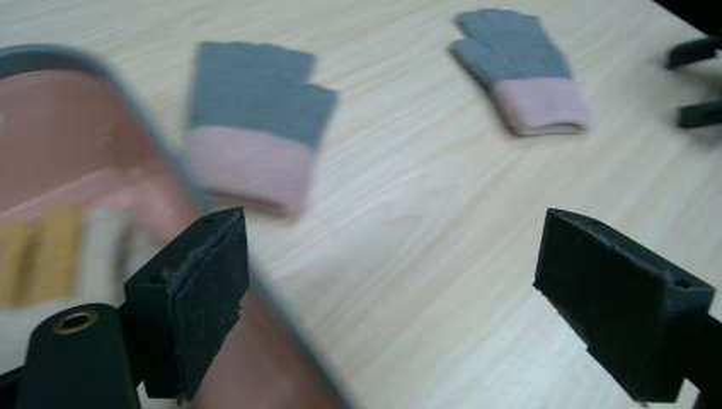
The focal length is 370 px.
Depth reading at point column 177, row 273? 0.063 metres
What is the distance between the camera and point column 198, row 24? 0.314 metres
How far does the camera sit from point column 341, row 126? 0.286 metres
